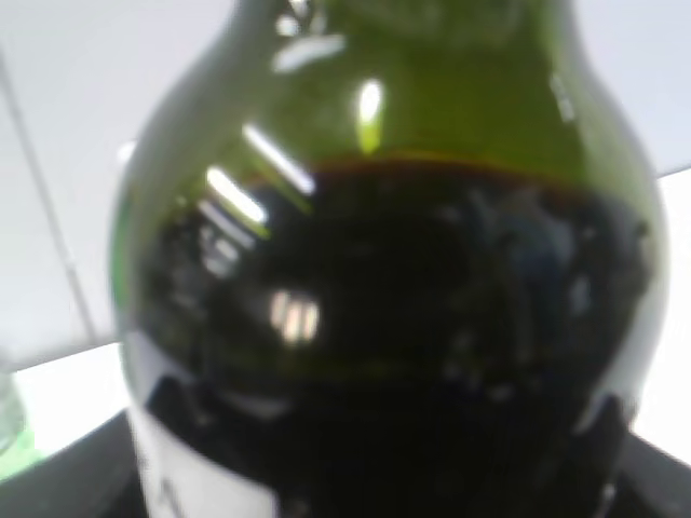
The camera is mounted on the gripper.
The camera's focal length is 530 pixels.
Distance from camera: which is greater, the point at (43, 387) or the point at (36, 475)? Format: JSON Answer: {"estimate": "point at (43, 387)"}
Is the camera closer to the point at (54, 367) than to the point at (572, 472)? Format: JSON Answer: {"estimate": false}
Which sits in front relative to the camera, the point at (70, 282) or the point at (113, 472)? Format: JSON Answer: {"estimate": "point at (113, 472)"}
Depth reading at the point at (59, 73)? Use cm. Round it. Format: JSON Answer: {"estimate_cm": 34}
